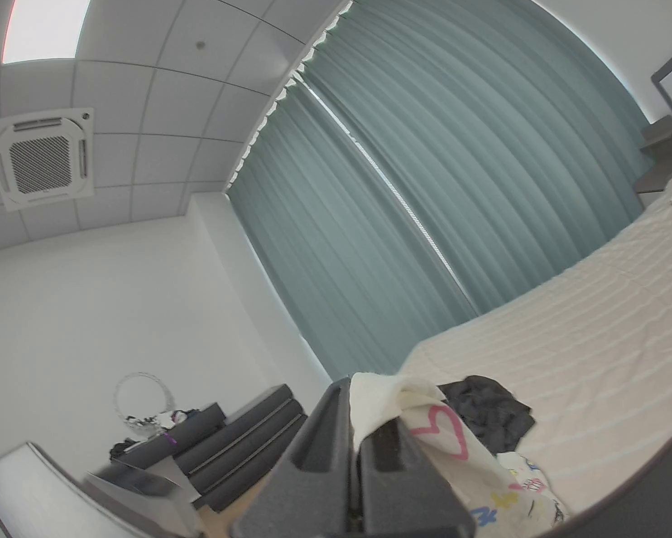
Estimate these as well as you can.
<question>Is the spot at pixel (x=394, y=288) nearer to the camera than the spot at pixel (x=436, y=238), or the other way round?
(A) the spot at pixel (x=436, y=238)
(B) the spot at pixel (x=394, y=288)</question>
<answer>(A)</answer>
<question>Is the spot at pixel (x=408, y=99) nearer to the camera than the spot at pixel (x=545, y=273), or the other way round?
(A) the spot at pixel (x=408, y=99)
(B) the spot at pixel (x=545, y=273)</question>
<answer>(B)</answer>
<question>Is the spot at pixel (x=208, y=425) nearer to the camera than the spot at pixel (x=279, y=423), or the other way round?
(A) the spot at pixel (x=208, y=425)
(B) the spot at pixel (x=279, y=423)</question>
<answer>(A)</answer>
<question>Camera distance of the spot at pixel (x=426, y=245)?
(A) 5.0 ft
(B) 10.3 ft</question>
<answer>(A)</answer>
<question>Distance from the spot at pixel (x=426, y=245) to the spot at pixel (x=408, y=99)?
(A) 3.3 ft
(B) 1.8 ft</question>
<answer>(A)</answer>
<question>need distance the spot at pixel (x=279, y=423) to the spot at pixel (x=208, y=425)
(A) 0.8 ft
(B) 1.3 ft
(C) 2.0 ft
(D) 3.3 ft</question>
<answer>(C)</answer>
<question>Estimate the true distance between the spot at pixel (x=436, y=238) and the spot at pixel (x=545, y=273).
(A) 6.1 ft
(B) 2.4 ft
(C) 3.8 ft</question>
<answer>(B)</answer>
